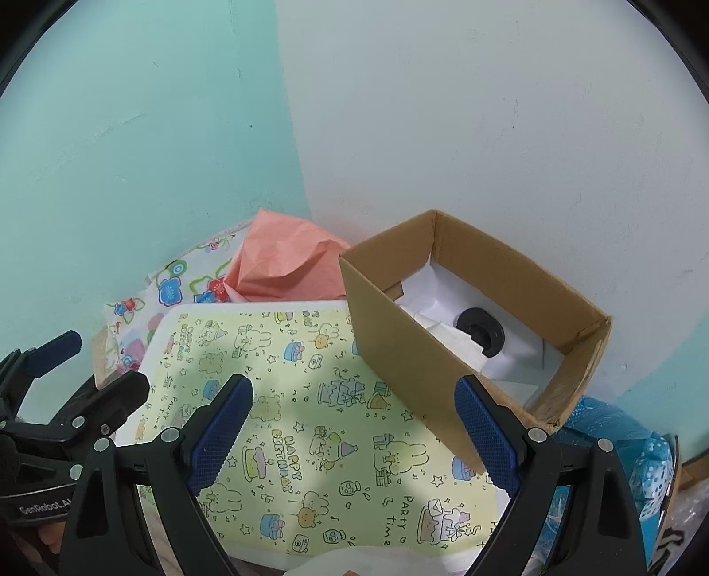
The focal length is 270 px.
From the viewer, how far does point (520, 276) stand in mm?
243

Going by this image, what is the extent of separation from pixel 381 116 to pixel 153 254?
611 millimetres

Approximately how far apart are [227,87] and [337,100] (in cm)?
30.6

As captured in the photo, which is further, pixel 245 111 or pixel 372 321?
pixel 245 111

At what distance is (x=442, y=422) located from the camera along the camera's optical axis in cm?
24.2

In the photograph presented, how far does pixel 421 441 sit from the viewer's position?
27.4 cm

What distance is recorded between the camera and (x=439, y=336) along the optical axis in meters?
0.287

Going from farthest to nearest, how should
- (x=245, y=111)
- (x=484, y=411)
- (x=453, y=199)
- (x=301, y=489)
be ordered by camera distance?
(x=245, y=111) > (x=453, y=199) > (x=301, y=489) > (x=484, y=411)

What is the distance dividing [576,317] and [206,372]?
18.23 inches

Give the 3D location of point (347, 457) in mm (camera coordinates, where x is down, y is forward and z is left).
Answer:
(175, 265, 9)

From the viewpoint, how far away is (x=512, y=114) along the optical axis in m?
0.217

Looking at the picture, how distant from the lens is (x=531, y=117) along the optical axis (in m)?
0.203

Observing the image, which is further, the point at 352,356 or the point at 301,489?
the point at 352,356

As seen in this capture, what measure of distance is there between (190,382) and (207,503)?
0.181 meters

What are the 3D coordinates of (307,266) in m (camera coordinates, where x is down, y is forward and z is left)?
(-0.051, 0.444, 0.080)

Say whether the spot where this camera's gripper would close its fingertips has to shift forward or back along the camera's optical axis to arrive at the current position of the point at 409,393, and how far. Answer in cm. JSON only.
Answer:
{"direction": "forward", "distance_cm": 14.7}

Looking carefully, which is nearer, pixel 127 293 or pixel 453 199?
pixel 453 199

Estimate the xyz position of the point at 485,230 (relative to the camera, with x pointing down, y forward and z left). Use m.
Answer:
(-0.090, 0.329, -0.173)

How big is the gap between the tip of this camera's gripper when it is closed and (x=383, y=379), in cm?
21.3

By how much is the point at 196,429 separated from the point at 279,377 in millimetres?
283

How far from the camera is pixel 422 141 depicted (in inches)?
12.69

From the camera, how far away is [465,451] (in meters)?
0.230

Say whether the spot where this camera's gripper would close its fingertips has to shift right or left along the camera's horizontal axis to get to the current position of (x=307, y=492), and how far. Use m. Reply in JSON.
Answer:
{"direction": "left", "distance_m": 0.052}

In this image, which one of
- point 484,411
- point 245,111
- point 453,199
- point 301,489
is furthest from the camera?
point 245,111

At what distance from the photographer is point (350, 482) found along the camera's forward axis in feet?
0.798

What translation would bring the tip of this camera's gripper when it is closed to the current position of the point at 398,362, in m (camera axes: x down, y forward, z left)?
(0.027, 0.136, -0.041)

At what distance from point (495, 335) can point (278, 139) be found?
58.7 cm
